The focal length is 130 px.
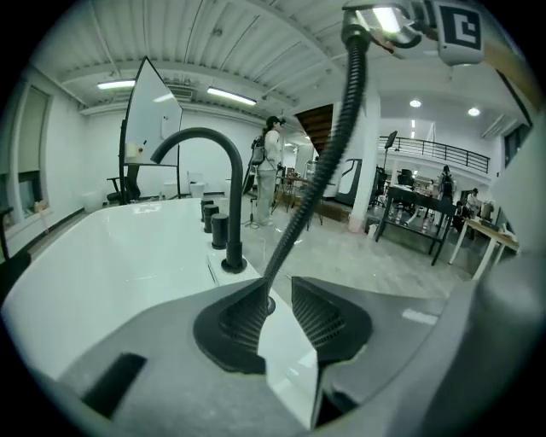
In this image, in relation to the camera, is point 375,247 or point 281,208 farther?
point 281,208

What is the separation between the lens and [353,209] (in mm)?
2280

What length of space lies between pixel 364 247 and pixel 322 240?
0.622m

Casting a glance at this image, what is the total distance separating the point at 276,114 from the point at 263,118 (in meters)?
0.523

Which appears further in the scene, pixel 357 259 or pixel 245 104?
pixel 245 104

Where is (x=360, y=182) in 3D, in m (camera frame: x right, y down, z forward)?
(1.525, -0.635, 2.114)

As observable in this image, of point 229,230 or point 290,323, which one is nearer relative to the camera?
point 290,323

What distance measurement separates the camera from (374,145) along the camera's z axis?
1780 mm

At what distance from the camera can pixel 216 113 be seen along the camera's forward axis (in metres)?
3.068

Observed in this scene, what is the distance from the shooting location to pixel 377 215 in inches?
83.53

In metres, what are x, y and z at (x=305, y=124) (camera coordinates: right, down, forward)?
(0.902, -2.996, 3.618)

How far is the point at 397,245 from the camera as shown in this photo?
167.7cm

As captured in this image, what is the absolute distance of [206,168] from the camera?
3.588m

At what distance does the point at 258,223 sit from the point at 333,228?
1.332m

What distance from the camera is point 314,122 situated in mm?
3399

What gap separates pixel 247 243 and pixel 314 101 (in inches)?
139.73

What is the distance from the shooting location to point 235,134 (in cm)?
376.0
